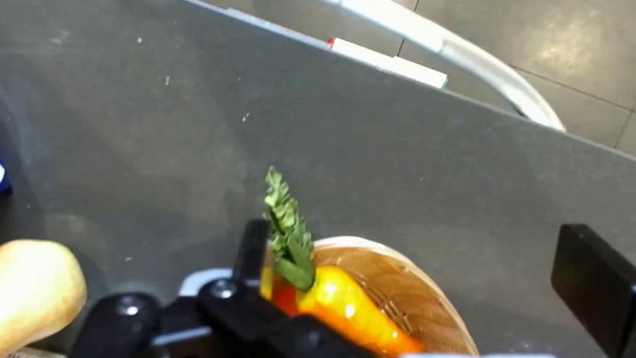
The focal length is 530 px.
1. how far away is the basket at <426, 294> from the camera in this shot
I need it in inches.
14.6in.
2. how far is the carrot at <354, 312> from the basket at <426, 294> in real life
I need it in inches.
2.3in.
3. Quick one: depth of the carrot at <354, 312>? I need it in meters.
0.346m.
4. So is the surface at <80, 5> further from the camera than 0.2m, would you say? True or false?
True.
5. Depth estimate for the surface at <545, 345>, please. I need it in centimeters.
45.4cm.
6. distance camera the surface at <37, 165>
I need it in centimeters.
37.4cm.
